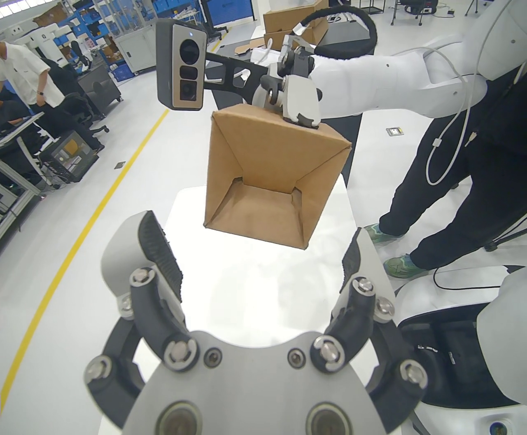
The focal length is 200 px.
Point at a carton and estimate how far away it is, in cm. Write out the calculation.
Position in the image: (268, 177)
Edge pixels: (208, 161), (331, 191)
Size in the image = √((331 - 208)² + (191 - 161)²) = 127 px
Actual size ≈ 7.8 cm
Distance from the camera = focal length · actual size / size in the image = 200 · 7.8 / 127 = 12.3 cm
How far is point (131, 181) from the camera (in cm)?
202.4
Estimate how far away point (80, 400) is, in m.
0.953
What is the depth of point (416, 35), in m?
2.781
